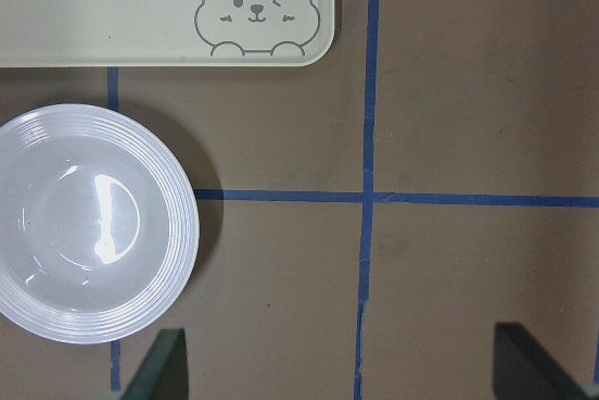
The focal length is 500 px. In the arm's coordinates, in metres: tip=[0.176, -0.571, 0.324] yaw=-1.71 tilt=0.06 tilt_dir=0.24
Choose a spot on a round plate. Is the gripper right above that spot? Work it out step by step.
Round plate: pixel (78, 214)
Where the gripper would land: (321, 201)
Error right in the picture: about -0.234 m
Error up in the picture: about -0.009 m
Picture right, in the arm's axes = (cos(yaw), sin(yaw)) = (cos(-1.71), sin(-1.71)) = (-0.139, -0.990)
Picture up, in the arm's axes = (-sin(yaw), cos(yaw)) = (0.990, -0.139)
Move = error right * picture right + error up * picture up = -0.234 * (-0.139, -0.990) + (-0.009) * (0.990, -0.139) = (0.024, 0.233) m
Target = tip + move = (0.176, -0.571) + (0.024, 0.233) = (0.200, -0.338) m
Distance to move = sqrt(0.024^2 + 0.233^2) = 0.234 m
Lined up (within 0.02 m)? 0.234 >= 0.02, so no
